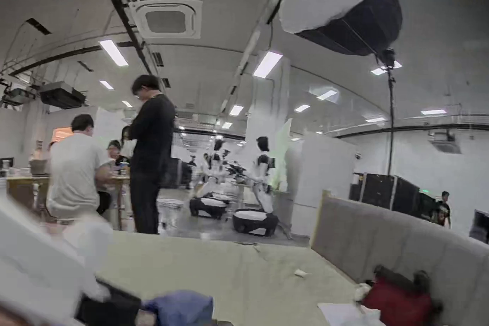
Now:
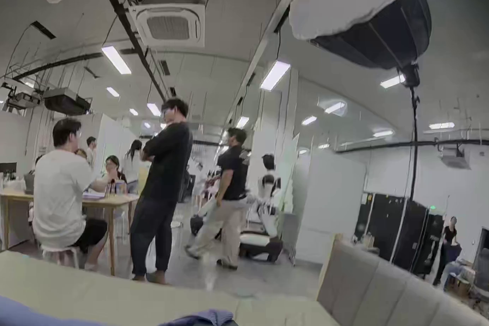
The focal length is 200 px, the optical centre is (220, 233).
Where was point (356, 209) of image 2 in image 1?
[347, 188]
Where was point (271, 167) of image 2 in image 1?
[265, 148]
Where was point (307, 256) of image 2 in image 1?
[302, 231]
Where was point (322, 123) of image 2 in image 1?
[315, 111]
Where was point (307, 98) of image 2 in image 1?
[299, 86]
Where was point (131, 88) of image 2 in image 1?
[124, 81]
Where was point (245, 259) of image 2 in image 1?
[244, 234]
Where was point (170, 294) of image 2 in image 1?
[183, 241]
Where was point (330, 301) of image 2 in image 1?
[321, 247]
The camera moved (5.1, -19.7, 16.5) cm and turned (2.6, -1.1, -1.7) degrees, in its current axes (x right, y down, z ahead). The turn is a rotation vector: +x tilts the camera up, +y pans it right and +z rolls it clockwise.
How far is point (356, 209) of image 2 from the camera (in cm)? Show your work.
In image 1: (347, 188)
Lens distortion: too large to triangulate
Depth ≈ 271.1 cm
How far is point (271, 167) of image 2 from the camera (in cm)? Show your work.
In image 1: (265, 148)
Lens distortion: too large to triangulate
Depth ≈ 274.0 cm
